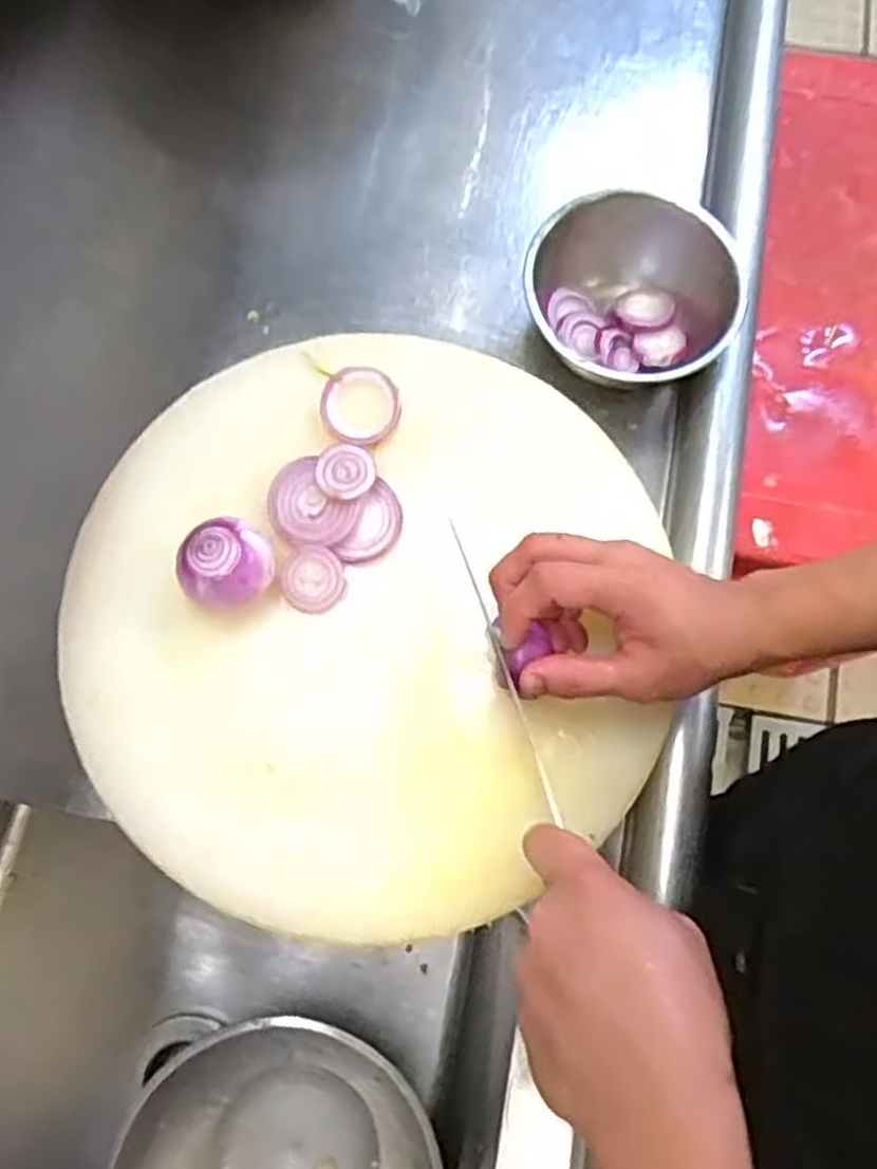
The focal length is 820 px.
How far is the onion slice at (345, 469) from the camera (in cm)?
48.8
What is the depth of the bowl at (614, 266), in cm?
59.2
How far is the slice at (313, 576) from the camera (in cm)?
49.2
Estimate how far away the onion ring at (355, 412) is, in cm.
51.1
